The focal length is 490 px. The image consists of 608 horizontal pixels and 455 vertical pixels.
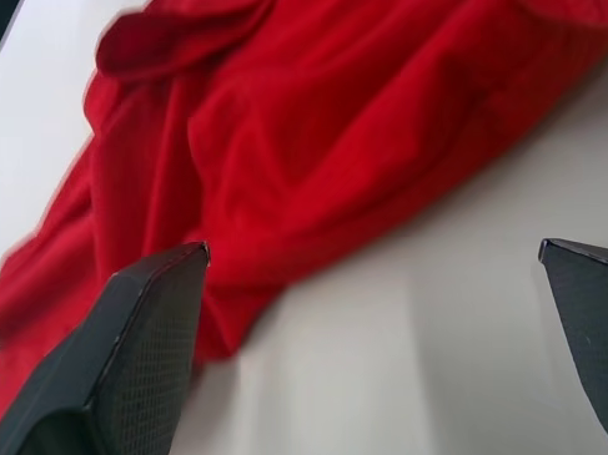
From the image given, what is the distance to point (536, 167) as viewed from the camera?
0.111 metres

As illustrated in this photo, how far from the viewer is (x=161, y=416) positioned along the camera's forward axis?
7.3 centimetres

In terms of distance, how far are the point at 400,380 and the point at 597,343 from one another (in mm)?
55

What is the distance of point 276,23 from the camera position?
0.174 m

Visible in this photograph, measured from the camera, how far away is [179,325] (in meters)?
0.083

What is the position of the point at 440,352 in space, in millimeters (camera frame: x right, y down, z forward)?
(33, 31, 120)

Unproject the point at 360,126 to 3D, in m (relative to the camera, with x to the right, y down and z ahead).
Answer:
(0.013, -0.024, 0.115)

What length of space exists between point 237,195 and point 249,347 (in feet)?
0.183

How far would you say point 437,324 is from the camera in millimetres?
123

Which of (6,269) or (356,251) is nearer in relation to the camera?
(356,251)

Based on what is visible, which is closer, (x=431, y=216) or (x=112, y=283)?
(x=112, y=283)

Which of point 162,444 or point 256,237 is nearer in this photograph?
point 162,444

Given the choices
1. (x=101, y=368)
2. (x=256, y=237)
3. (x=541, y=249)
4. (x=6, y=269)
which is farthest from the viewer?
(x=6, y=269)

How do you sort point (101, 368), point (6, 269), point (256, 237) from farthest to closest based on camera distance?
1. point (6, 269)
2. point (256, 237)
3. point (101, 368)

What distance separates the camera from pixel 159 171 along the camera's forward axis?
0.587ft

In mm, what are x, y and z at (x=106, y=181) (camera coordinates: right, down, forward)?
(-72, -17, 181)

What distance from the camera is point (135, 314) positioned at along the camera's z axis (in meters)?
0.067

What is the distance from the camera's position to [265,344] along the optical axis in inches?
6.48

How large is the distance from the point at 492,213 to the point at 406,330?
0.038 m

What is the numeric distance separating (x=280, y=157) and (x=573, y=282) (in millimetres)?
79

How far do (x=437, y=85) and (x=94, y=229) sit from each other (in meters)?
0.137

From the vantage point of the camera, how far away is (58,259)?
0.221 metres

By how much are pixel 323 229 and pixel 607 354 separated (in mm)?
66
